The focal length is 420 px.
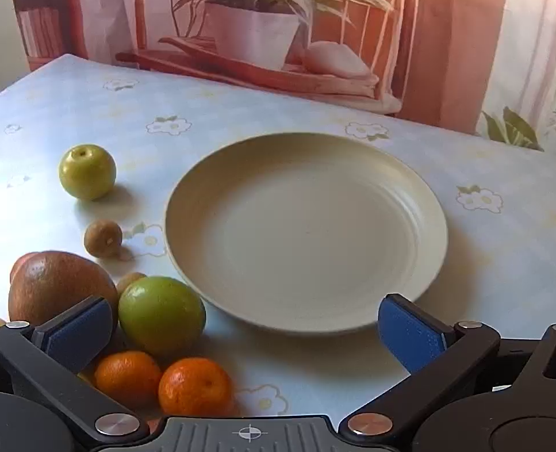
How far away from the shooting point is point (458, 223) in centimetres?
32.4

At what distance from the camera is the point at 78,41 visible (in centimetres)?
65.0

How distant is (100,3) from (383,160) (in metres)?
0.542

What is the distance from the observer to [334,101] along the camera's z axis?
1.872 feet

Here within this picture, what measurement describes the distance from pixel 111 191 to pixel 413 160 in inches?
10.66

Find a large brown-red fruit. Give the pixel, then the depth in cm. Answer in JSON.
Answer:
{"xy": [58, 285], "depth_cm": 19.8}

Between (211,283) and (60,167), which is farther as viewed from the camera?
(60,167)

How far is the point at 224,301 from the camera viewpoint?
258mm

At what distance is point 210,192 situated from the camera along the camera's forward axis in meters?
0.326

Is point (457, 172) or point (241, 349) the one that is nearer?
point (241, 349)

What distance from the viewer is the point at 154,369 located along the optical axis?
8.13 inches

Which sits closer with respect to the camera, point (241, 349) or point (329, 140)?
point (241, 349)

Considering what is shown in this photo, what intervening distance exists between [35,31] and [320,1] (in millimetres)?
552

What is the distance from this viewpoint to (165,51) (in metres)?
0.623

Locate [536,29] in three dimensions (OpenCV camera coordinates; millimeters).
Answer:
(318, -227, 411)

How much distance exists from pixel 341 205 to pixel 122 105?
286 millimetres

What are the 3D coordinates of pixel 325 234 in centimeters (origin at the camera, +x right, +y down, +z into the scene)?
(3.4, 0.6, 30.7)

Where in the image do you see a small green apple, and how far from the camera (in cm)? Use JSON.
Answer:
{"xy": [88, 171], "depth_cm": 31.1}

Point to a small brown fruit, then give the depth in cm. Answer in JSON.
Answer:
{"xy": [102, 237], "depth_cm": 27.6}

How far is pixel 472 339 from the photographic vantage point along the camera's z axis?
0.086 m

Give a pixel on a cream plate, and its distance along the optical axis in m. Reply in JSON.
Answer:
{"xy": [305, 228], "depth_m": 0.312}
